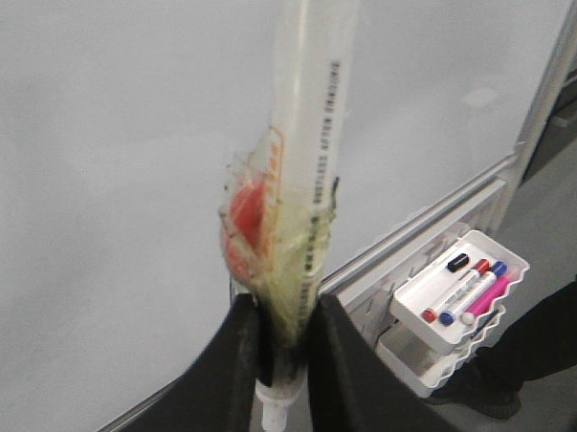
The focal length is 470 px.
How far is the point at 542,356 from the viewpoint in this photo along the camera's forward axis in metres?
1.062

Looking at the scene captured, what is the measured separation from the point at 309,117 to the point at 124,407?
24.9 centimetres

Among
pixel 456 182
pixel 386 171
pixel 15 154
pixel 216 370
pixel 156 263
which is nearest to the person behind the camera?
pixel 216 370

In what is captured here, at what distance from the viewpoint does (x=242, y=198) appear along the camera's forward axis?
10.6cm

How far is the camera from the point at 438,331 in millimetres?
534

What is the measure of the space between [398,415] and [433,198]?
42.2 cm

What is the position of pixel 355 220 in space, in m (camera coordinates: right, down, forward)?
(0.052, 0.003, 0.367)

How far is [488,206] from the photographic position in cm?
64.4

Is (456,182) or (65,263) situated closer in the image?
(65,263)

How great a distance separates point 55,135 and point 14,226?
3.7 cm

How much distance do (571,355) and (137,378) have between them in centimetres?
103.6

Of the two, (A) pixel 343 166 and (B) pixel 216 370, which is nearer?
(B) pixel 216 370

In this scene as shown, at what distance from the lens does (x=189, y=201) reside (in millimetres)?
227

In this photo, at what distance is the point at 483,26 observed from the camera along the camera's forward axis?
1.180 ft

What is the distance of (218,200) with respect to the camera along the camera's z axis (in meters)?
0.242

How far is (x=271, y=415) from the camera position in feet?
0.394

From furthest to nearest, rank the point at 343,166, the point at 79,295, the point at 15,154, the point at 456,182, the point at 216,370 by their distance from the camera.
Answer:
the point at 456,182
the point at 343,166
the point at 79,295
the point at 15,154
the point at 216,370

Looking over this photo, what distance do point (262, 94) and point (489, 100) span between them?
29.8 cm

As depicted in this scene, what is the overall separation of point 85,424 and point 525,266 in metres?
0.548

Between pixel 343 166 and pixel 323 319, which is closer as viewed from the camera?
pixel 323 319

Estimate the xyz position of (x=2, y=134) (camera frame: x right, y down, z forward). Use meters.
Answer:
(-0.092, -0.026, 0.152)

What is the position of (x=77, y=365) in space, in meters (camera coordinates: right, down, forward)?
(-0.101, 0.071, 0.231)

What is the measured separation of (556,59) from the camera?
1.631 feet
